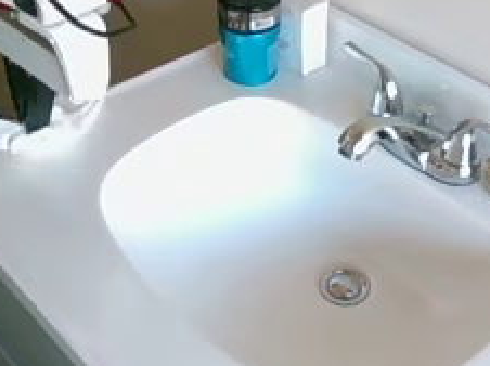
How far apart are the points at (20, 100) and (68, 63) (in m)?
0.139
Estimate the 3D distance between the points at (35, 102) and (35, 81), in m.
0.029
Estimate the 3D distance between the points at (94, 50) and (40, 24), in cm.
4.9
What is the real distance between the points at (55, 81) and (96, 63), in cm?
4.3
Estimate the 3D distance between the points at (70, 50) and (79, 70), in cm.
2.0
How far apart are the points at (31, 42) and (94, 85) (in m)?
0.069
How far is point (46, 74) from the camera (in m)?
0.755
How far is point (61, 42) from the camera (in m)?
0.708
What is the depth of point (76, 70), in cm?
72.5
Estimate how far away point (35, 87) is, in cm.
80.3
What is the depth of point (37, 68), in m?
0.762
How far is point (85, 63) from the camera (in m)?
0.730
